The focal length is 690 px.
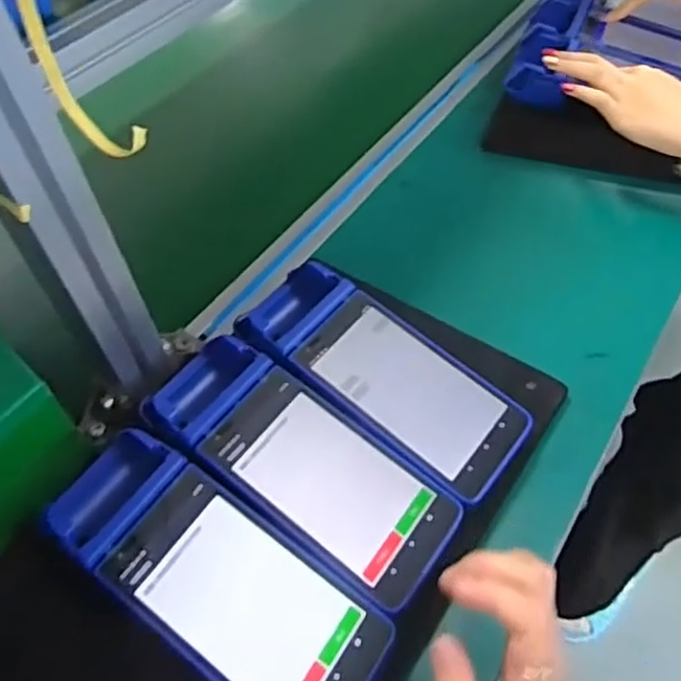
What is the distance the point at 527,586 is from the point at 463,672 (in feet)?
0.16

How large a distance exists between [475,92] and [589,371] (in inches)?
15.08

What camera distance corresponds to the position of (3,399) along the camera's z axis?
1.465 feet

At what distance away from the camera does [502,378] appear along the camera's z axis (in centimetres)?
52.8

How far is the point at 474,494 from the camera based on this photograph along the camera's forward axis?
46.1cm

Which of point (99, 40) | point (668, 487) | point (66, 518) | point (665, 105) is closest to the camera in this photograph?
point (66, 518)

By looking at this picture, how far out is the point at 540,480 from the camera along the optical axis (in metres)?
0.48

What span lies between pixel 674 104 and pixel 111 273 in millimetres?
493

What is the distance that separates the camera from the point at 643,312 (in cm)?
55.9

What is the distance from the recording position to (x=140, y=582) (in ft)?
1.40

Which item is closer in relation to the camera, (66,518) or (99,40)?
(66,518)

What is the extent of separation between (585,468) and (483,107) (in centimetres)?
43.3

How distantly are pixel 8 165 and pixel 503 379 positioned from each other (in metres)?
0.36

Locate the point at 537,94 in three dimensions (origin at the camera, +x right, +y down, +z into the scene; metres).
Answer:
(0.207, -0.258, 0.686)

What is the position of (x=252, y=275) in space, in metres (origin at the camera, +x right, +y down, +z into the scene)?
(-0.078, -0.061, 0.628)

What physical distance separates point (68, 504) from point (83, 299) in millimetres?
129

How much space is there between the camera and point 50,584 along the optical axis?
1.612ft

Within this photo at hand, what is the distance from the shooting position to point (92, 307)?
452mm

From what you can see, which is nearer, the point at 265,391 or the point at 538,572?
the point at 538,572

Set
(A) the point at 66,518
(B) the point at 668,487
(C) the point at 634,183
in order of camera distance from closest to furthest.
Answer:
1. (A) the point at 66,518
2. (C) the point at 634,183
3. (B) the point at 668,487

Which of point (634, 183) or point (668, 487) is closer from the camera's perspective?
point (634, 183)

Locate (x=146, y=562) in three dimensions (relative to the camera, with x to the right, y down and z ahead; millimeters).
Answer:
(-110, 123, 432)

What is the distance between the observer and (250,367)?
1.655 ft
